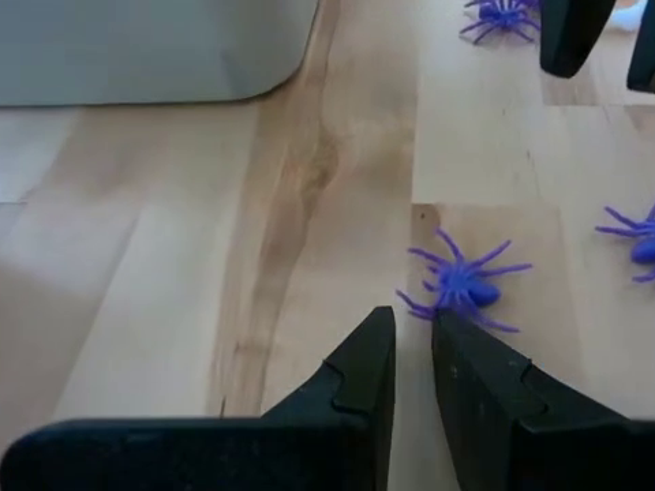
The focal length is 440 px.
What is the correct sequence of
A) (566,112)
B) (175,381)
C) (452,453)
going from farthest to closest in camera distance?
(566,112)
(175,381)
(452,453)

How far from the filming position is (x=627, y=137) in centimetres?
13.2

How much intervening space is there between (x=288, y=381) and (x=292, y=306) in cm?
2.0

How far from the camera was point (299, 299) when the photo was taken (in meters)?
0.123

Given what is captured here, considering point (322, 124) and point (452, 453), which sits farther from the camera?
point (322, 124)

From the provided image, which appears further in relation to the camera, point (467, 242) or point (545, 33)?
point (467, 242)

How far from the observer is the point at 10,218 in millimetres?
159

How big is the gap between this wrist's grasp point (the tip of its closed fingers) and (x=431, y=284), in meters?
0.016

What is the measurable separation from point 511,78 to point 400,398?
0.121 meters

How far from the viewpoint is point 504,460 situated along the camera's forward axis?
0.198 ft

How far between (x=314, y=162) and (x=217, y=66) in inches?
1.86

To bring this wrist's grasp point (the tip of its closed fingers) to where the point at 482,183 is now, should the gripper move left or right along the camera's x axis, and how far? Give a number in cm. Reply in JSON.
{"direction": "right", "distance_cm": 2.6}

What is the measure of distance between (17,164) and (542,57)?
0.180 meters

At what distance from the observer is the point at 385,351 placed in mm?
79

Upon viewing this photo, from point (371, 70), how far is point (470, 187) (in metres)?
0.068

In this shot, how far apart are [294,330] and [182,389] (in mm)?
31

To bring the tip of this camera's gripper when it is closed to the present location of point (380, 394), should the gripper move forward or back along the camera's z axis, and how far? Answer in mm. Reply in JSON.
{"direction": "back", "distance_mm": 43}

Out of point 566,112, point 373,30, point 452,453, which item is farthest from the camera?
point 373,30

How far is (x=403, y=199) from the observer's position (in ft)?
0.443

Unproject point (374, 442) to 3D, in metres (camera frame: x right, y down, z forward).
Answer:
(0.006, 0.026, 0.057)

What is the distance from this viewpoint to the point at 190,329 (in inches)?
4.89

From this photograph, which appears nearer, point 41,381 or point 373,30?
point 41,381

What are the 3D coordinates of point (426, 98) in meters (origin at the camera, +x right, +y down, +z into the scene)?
(0.036, -0.053, 0.157)

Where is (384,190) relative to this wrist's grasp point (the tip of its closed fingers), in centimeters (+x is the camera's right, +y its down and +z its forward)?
(-0.4, -3.7, 3.1)

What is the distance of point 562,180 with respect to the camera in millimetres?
128

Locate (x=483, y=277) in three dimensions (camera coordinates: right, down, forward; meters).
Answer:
(0.042, 0.009, 0.116)

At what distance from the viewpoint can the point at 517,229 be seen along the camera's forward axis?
4.81 inches
